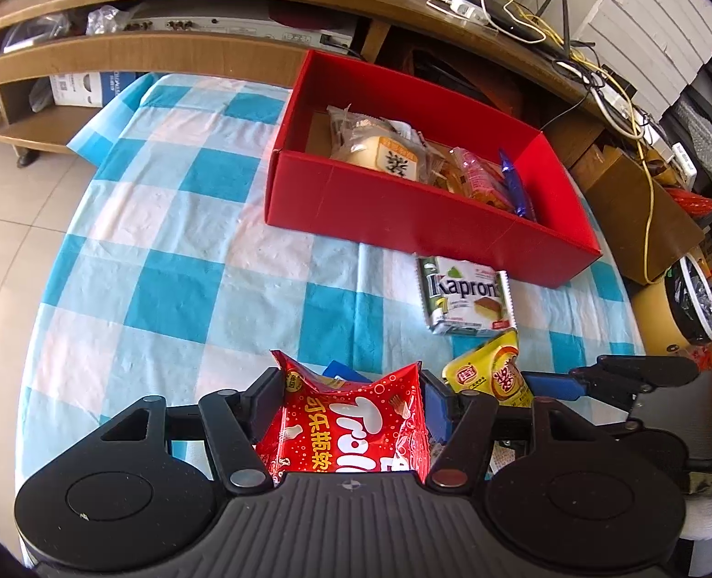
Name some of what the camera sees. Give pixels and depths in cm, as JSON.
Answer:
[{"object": "red Trolli candy bag", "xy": [352, 424], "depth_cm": 13.8}, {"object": "red box", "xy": [398, 209], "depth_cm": 22.4}]

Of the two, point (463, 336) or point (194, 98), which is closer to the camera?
point (463, 336)

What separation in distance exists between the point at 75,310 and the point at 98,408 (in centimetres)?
6.7

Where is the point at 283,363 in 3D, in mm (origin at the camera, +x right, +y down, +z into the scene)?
(-32, 33, 147)

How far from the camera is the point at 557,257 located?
0.259 m

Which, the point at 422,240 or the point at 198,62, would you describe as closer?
the point at 422,240

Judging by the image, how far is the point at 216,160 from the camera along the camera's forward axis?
25.6 centimetres

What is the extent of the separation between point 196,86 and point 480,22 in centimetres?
39.9

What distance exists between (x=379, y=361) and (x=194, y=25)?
0.450 meters

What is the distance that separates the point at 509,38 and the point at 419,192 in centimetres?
41.6

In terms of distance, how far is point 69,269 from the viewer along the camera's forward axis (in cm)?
17.4

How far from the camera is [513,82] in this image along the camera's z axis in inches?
18.21

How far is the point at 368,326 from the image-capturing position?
228 mm

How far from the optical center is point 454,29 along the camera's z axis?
29.5 cm

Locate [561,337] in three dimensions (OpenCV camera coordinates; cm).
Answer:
(19.7, 4.5, 28.3)

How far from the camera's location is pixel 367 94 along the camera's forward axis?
31.9 centimetres

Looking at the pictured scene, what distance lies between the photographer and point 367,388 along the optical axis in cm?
14.3

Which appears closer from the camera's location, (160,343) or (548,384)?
(160,343)
